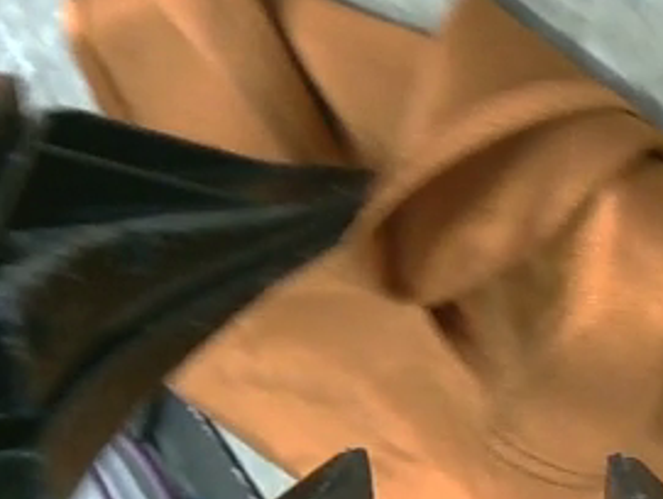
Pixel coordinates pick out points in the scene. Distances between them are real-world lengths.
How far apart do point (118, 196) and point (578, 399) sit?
11.1cm

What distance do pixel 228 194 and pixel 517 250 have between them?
0.076m

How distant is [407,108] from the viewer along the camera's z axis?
0.797 feet

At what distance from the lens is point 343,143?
0.879ft

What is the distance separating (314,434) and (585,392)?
15.3cm

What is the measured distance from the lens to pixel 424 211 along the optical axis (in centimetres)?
18.8

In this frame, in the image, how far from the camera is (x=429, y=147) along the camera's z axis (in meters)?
0.185

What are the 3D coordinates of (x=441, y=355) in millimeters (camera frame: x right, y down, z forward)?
(31, 30, 270)

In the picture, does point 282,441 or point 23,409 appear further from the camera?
point 282,441

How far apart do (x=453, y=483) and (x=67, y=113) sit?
0.143 meters

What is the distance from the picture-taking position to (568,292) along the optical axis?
189 mm

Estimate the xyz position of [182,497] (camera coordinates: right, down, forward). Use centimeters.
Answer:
(-7.6, 12.7, 50.4)

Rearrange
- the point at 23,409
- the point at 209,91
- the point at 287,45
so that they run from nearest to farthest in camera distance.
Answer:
the point at 23,409 < the point at 287,45 < the point at 209,91

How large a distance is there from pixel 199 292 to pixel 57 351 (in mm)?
43

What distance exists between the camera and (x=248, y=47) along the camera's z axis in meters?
0.262

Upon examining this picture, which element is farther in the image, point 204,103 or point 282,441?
point 282,441

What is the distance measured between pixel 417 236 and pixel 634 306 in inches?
1.76

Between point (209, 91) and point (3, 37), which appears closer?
point (209, 91)

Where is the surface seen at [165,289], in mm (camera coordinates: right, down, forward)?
(-33, 9, 207)

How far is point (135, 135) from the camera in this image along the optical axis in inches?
9.66

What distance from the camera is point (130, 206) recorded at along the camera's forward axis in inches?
8.99

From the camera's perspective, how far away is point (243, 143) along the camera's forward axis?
0.970ft

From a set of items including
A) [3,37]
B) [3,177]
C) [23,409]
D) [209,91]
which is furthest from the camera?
[3,37]
